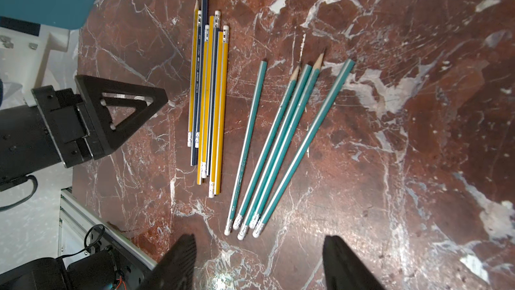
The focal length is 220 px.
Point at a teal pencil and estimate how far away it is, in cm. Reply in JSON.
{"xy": [349, 64], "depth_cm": 18.3}
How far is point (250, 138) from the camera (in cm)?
24.2
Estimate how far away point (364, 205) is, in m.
0.182
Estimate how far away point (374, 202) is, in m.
0.178
